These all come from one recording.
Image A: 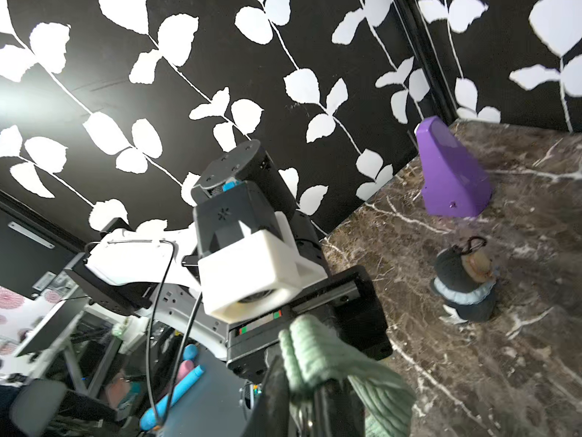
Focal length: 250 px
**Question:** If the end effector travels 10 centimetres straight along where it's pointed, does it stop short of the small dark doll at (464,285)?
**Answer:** yes

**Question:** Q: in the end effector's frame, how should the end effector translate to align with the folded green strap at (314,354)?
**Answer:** 0.5 centimetres right and 1.3 centimetres up, then it's aligned.

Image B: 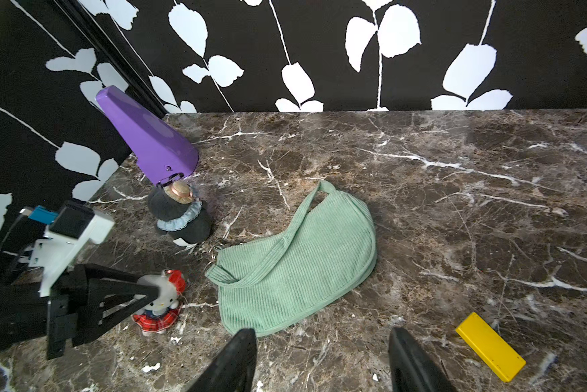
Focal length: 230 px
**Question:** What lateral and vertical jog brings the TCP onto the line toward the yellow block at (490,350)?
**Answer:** 18.6 centimetres right and 15.2 centimetres down, then it's aligned.

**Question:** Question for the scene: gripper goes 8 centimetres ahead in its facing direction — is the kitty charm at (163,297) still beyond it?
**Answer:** yes

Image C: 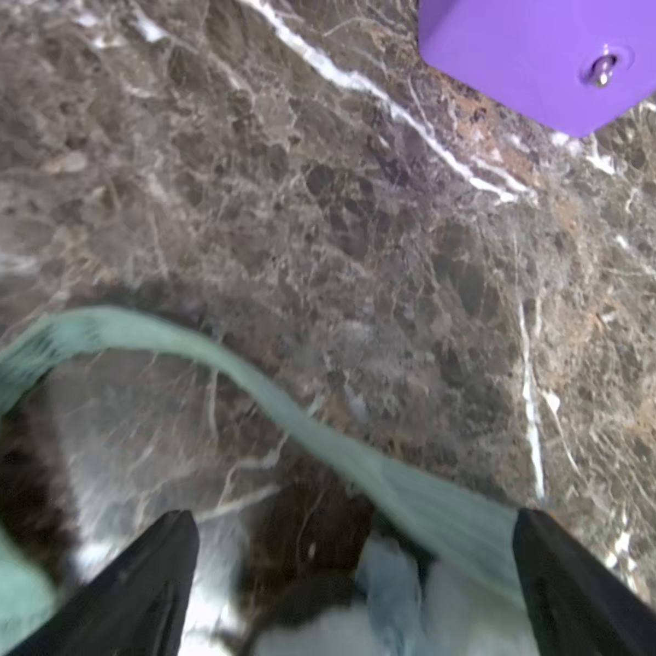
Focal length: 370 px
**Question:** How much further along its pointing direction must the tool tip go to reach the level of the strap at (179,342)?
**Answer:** Still 4.3 centimetres.

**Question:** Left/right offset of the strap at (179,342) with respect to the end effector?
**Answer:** 5.8 centimetres left or so.

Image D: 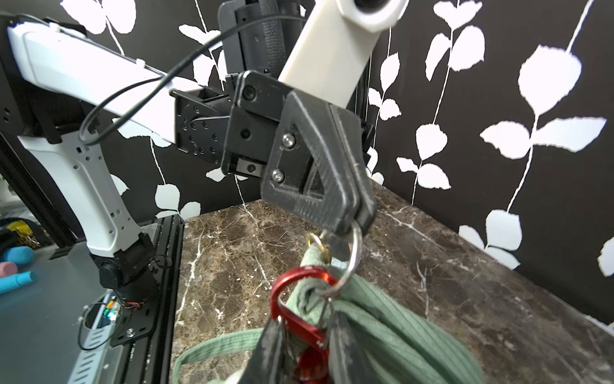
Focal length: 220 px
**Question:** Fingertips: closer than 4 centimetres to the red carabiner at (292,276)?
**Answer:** yes

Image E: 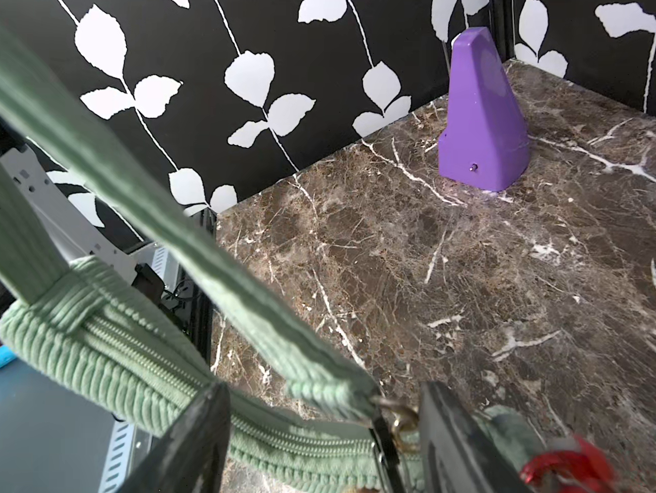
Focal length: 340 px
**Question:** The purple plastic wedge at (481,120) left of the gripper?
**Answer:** no

